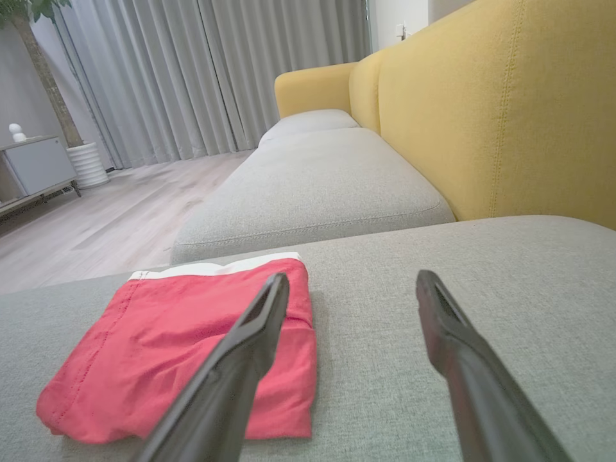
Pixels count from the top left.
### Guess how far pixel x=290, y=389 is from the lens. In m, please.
0.180

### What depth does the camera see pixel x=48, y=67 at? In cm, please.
289.0

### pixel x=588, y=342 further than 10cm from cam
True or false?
True

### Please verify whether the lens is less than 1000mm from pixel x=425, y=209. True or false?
True

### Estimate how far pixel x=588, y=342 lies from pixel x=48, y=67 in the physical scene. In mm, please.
3838

